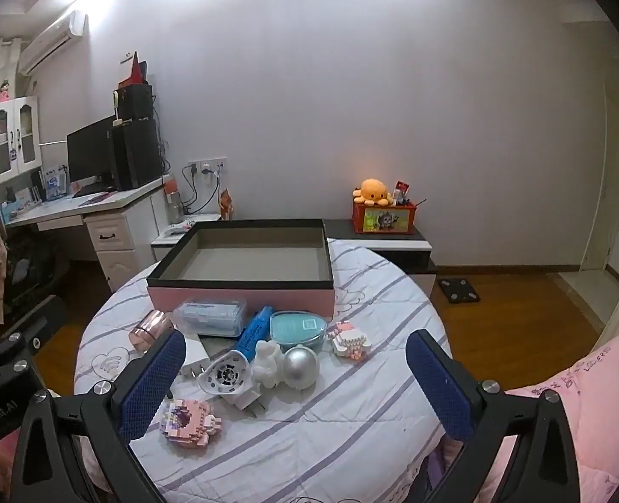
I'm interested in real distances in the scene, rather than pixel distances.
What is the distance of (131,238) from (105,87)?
1185mm

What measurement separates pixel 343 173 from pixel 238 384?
1.391 metres

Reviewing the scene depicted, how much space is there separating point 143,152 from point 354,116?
118.5 cm

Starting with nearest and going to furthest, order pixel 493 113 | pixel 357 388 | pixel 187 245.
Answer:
pixel 357 388 < pixel 187 245 < pixel 493 113

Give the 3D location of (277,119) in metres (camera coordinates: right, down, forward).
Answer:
(-0.169, -0.734, 1.324)

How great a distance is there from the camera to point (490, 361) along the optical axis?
1045 millimetres

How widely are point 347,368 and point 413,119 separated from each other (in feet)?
4.870

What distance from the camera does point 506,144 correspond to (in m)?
1.332

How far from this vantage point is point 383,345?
1.030 ft

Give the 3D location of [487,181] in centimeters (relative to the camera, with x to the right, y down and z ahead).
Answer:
(122.4, -48.0, 145.8)

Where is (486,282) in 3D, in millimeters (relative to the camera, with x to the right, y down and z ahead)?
(1355, 222, 1676)

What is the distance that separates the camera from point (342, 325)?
32.8cm

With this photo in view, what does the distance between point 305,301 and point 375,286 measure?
13.7 centimetres

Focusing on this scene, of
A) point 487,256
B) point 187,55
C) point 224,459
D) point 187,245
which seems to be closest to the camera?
point 224,459

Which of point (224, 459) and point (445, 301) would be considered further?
point (445, 301)

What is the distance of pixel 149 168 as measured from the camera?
1234 millimetres

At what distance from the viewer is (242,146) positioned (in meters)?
1.388

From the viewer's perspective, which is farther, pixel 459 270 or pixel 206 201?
pixel 459 270

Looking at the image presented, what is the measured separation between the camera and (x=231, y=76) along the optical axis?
1198 mm

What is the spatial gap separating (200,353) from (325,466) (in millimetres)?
188

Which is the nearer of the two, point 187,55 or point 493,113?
point 187,55

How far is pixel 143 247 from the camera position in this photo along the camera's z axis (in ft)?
3.828

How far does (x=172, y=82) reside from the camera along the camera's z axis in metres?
1.176
